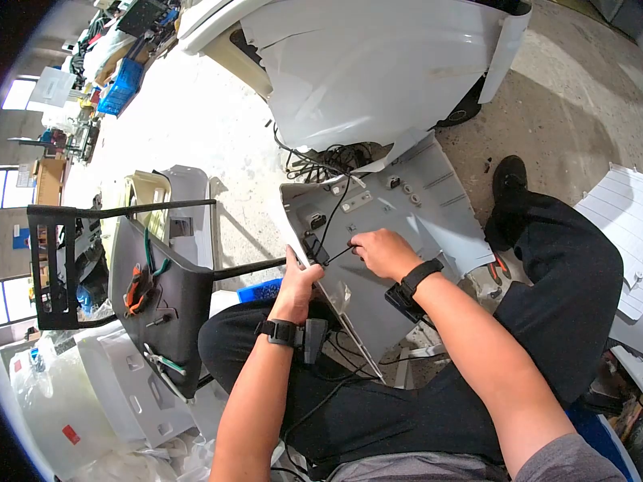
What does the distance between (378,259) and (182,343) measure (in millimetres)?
445

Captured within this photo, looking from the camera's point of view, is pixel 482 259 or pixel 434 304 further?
pixel 482 259

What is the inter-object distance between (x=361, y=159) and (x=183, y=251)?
810 millimetres

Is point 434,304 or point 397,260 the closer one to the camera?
point 434,304

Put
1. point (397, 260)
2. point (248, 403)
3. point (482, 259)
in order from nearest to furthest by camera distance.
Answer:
1. point (248, 403)
2. point (397, 260)
3. point (482, 259)

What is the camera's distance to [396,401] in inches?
12.10

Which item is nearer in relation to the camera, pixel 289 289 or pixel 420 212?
pixel 289 289

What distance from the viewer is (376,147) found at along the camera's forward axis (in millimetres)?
724

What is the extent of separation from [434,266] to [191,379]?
1.891 ft

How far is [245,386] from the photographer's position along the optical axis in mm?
283

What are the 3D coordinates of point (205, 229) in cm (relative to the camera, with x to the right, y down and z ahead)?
(-49.8, -5.5, 97.9)

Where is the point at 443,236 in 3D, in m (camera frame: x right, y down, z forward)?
(0.342, -0.016, 0.639)

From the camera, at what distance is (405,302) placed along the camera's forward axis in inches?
13.76

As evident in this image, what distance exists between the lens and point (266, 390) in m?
0.282

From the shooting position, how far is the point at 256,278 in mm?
903

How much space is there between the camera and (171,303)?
446 mm

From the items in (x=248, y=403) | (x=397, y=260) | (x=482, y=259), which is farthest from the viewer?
(x=482, y=259)

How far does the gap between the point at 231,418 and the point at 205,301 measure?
0.247 meters

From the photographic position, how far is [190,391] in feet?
1.544

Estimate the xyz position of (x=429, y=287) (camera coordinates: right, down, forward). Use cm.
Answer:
(14.5, 6.3, 31.0)

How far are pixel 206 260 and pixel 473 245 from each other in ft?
3.238

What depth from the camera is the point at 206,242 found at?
983mm

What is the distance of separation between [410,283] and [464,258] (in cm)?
40.4
